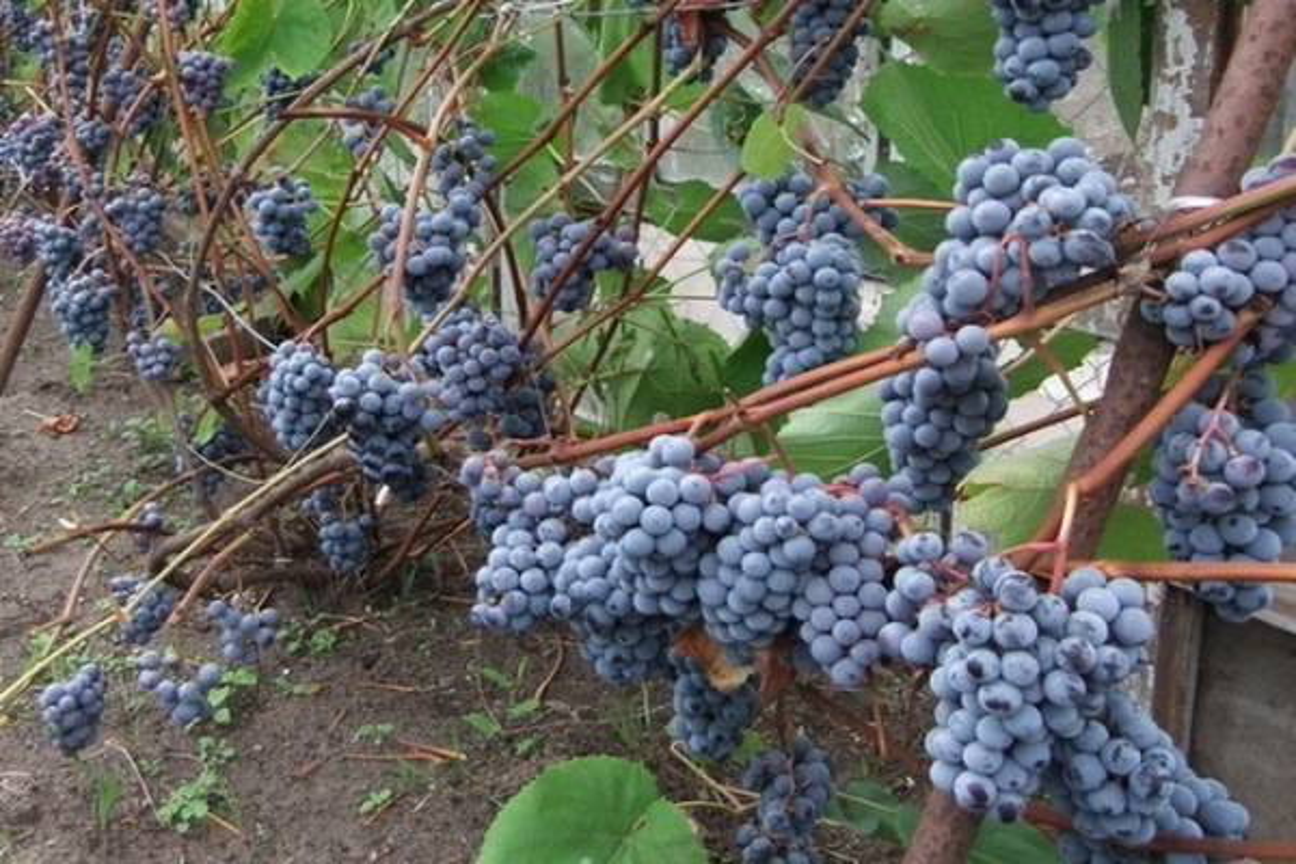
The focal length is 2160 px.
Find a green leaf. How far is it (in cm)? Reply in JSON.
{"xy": [949, 117], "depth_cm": 151.1}
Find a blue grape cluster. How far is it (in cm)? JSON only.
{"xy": [1024, 677], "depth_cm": 92.7}
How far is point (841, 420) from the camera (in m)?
1.42
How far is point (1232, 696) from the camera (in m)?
1.79
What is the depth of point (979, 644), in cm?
94.3
